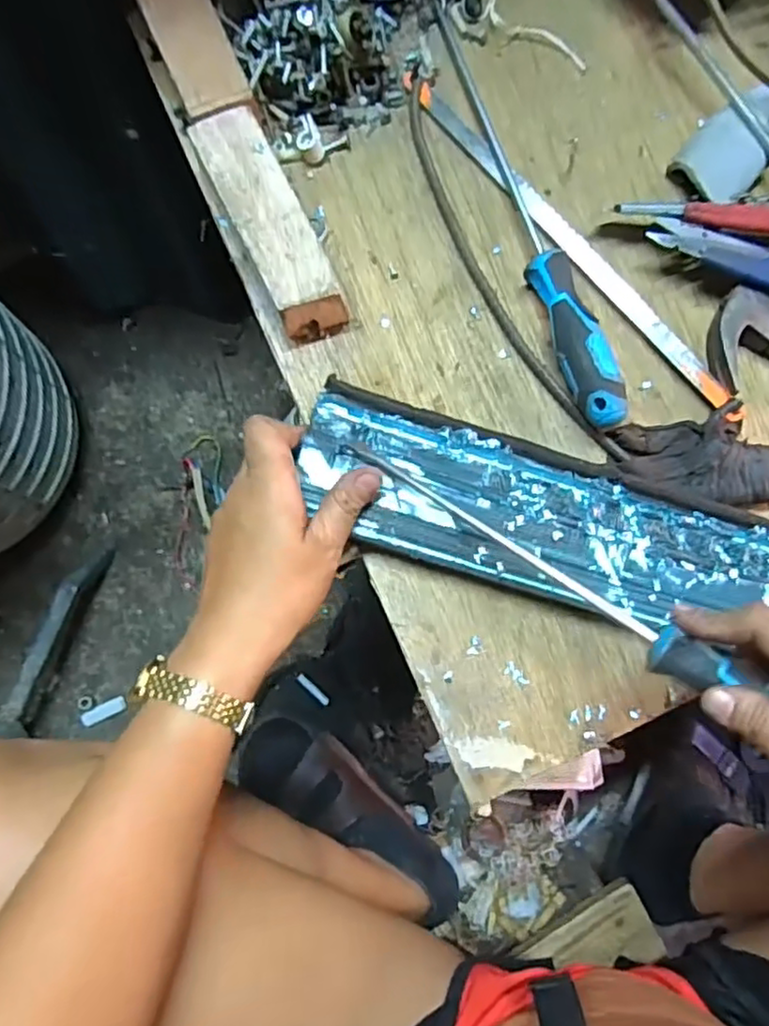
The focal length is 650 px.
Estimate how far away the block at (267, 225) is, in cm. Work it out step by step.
Endpoints: (213, 114), (328, 337)
True size: about 14.8 cm
Size in pixels = sqrt((328 - 213)^2 + (337 - 114)^2) = 251 px
Depth = focal length * true size / size in pixels = 650 * 14.8 / 251 = 38.3 cm
